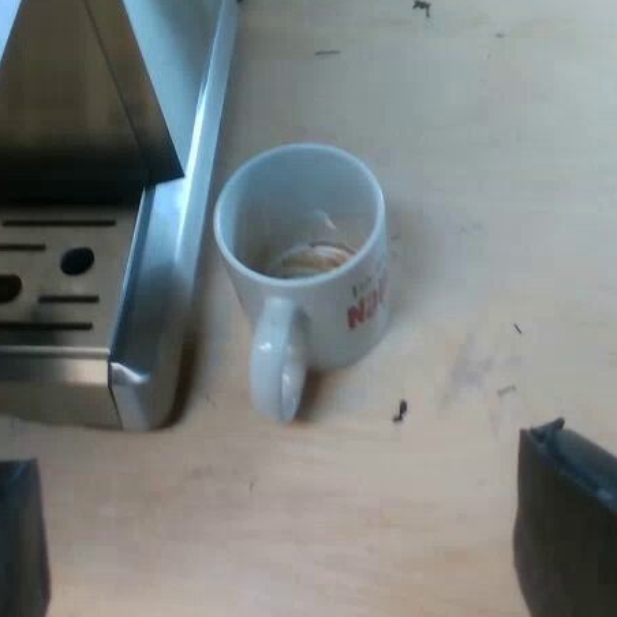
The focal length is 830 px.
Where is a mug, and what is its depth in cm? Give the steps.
Pixel: (300, 231)
Endpoints: (283, 146), (334, 366)
Size in pixels = √((334 − 283)² + (366 − 146)²) = 226 px
Physical size ≈ 12.1 cm
Depth = focal length × physical size ÷ size in pixels = 830 × 12.1 ÷ 226 = 44.4 cm
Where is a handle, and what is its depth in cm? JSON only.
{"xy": [280, 333], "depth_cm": 38.2}
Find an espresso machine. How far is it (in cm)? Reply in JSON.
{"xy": [17, 123], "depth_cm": 44.4}
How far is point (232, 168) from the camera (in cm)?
54.0
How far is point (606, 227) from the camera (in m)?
0.478
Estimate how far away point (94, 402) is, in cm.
43.0
